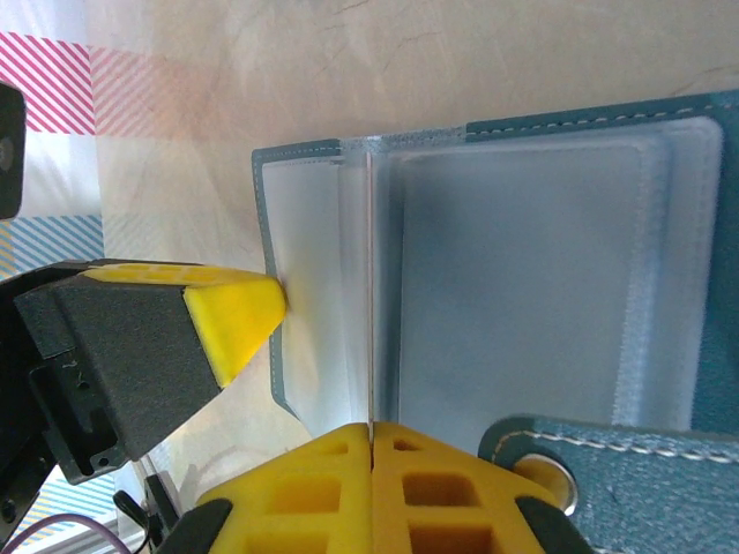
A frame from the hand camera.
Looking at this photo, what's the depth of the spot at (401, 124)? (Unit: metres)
0.120 m.
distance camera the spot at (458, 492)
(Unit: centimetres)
7.1 cm.
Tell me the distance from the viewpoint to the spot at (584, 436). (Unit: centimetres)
7.6 cm.
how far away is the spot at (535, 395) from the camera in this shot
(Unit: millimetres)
91 mm.
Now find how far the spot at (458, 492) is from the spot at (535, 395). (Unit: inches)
1.2 in.
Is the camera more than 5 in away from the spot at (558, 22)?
No.
